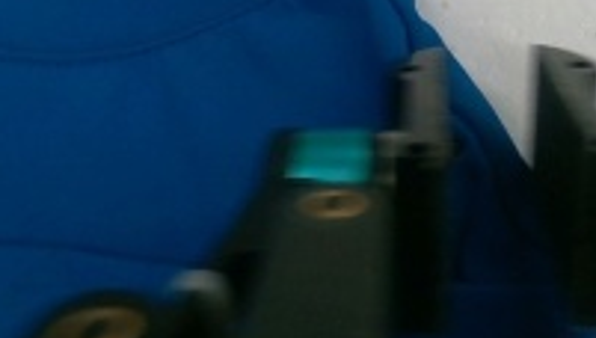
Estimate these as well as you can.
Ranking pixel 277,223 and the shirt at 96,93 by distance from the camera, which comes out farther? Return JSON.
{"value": "shirt at 96,93"}
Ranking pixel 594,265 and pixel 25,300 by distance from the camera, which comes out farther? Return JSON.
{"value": "pixel 25,300"}
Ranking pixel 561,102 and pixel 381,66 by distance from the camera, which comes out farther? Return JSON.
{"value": "pixel 381,66"}
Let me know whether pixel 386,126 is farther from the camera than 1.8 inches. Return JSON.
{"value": true}
